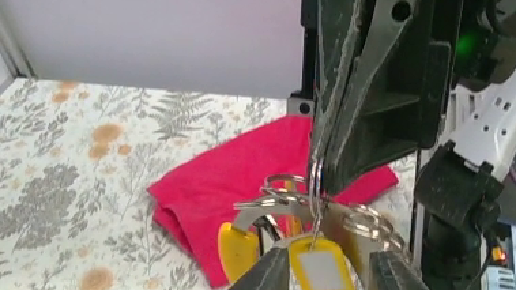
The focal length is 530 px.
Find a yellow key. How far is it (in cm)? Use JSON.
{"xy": [317, 262], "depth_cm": 19.3}
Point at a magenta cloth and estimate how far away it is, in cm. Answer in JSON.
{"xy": [196, 195], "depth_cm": 68.2}
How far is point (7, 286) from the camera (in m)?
0.625
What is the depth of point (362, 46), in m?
0.213
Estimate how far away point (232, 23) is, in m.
0.834
